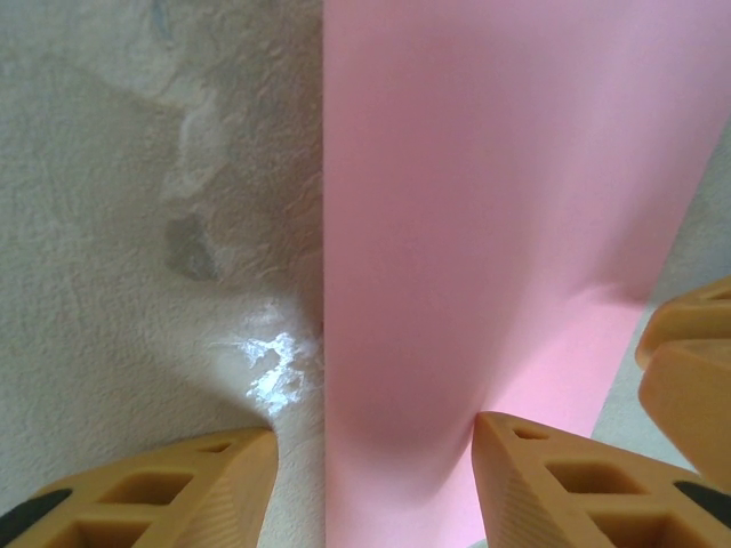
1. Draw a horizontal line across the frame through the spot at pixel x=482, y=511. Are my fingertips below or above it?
In the frame, the fingertips are above the spot at pixel x=482, y=511.
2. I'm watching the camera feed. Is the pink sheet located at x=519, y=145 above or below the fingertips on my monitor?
In the image, the pink sheet located at x=519, y=145 is above the fingertips.
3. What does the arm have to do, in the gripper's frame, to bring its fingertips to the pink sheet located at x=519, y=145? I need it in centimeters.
To touch the pink sheet located at x=519, y=145, the robot must shift its gripper 2.6 cm right, 5.8 cm up and 0.9 cm forward.
